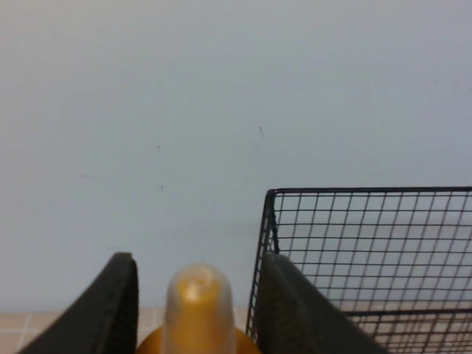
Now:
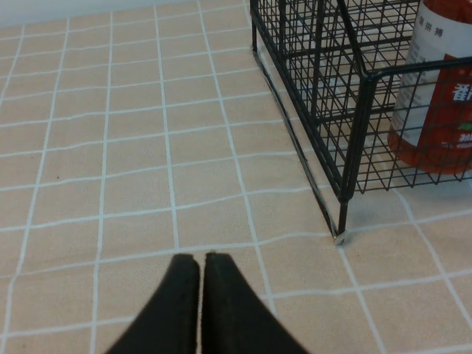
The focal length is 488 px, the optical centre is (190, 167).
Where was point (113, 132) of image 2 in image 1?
out of view
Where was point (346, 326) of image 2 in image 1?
out of view
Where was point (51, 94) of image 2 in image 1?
out of view
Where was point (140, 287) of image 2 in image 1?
out of view
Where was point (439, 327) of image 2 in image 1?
out of view
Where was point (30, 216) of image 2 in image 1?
out of view
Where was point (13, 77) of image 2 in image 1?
out of view
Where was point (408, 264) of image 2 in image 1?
out of view
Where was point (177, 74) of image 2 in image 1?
out of view
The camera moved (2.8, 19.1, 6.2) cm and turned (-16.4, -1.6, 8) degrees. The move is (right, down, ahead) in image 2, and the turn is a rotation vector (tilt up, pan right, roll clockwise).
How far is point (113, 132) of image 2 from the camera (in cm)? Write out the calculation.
Same point in image 1: out of view, so can't triangulate
Depth ≈ 40.4 cm
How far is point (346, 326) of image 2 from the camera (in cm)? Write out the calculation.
Same point in image 1: out of view, so can't triangulate
Depth ≈ 25.9 cm
